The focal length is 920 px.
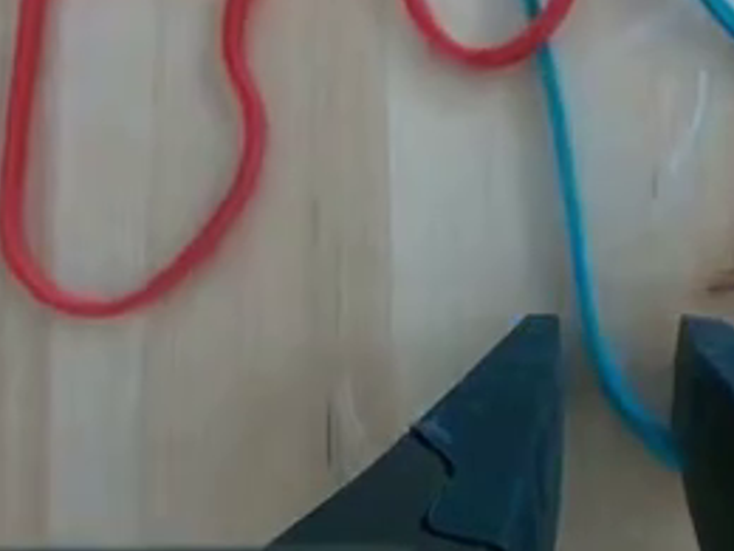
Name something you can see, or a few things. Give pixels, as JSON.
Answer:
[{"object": "red band", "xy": [190, 18]}]

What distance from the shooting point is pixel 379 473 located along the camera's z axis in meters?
0.071

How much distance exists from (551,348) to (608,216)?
17 mm

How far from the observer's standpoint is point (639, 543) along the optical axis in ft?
0.331

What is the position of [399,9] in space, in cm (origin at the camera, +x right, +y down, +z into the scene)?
(0.4, -3.1, 10.7)

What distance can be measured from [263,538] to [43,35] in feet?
0.214

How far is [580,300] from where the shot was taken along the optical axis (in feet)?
0.334

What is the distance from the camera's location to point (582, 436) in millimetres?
102

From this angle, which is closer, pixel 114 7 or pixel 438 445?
pixel 438 445

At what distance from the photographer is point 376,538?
0.062 meters

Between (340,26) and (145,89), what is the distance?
0.024 m

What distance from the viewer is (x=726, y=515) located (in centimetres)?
8.6

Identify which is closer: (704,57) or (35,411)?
(704,57)

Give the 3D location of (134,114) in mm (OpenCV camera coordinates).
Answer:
(-27, -19, 115)

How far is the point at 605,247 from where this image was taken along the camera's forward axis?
0.101 meters

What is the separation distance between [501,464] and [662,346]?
38mm

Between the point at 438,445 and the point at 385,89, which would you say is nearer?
the point at 438,445

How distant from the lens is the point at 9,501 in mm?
119
